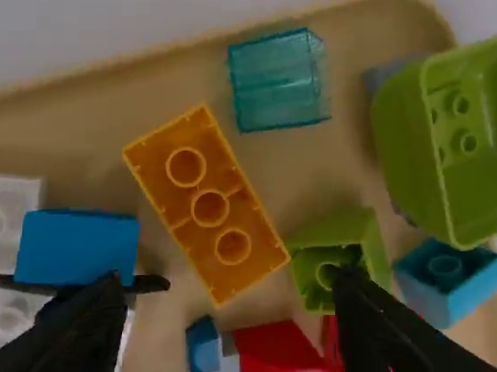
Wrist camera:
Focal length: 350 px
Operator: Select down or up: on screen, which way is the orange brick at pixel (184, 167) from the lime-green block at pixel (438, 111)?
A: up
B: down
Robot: B
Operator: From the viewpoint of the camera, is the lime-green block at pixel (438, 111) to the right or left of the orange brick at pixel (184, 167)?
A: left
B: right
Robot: B
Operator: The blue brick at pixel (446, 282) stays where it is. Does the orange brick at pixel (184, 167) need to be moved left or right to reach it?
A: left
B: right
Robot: B
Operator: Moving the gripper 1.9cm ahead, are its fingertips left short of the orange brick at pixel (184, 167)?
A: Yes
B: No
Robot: A
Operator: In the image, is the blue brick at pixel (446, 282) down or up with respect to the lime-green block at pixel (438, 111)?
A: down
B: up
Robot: A
